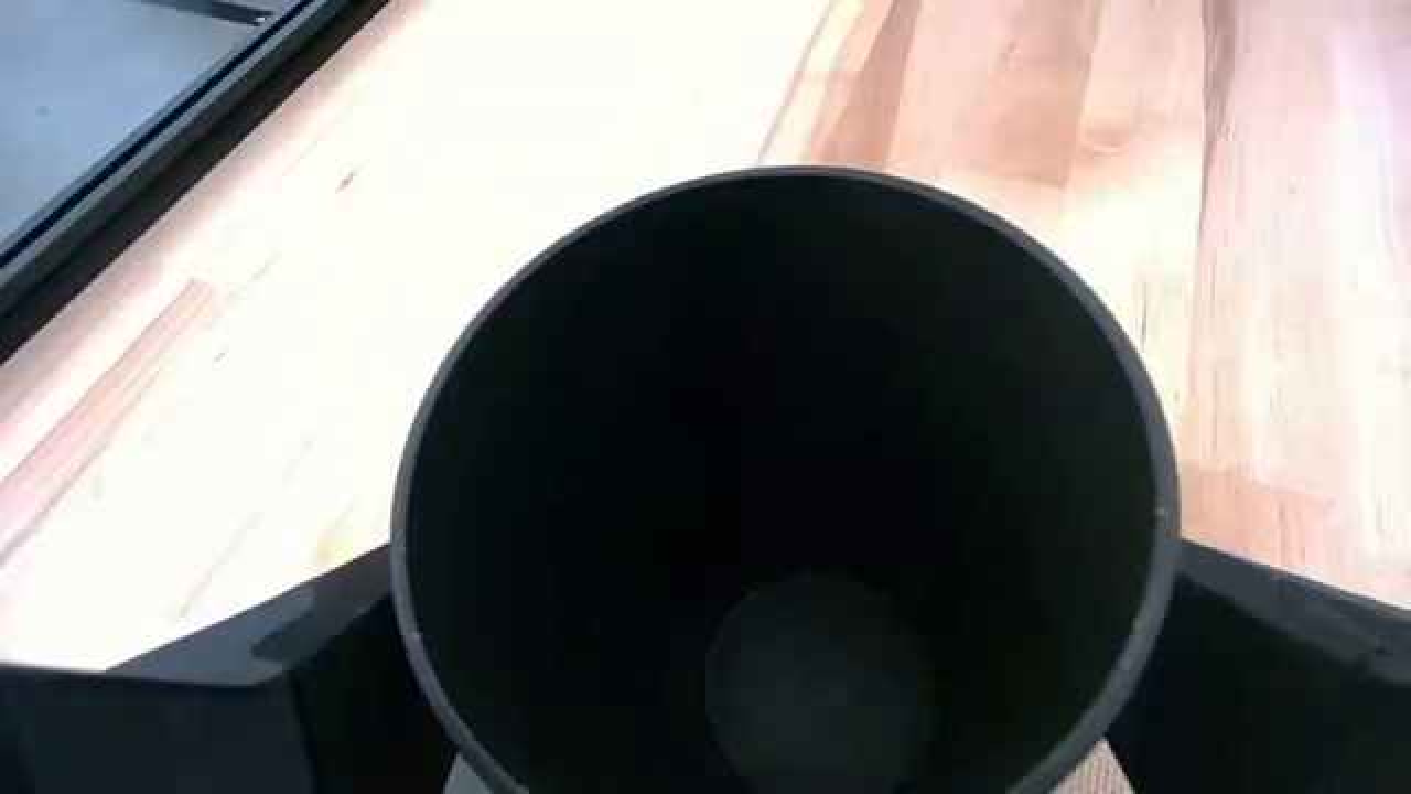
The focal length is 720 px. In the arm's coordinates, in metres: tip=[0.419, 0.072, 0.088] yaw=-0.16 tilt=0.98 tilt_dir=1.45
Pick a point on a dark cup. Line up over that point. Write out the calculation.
Dark cup: pixel (785, 521)
Where the gripper would land: (773, 657)
Error right in the picture ≈ 0.004 m
Error up in the picture ≈ 0.021 m
Picture right, in the arm's axes = (cos(yaw), sin(yaw)) = (cos(-0.16), sin(-0.16)) = (0.987, -0.159)
Picture up, in the arm's axes = (-sin(yaw), cos(yaw)) = (0.159, 0.987)
Move = error right × picture right + error up × picture up = 0.004 × (0.987, -0.159) + 0.021 × (0.159, 0.987) = (0.007, 0.020) m
Goal = tip + move = (0.419, 0.072) + (0.007, 0.020) = (0.426, 0.092) m
Distance to move = √(0.007² + 0.020²) = 0.021 m
Lined up before moving (within 0.02 m)? 0.021 ≥ 0.02, so no
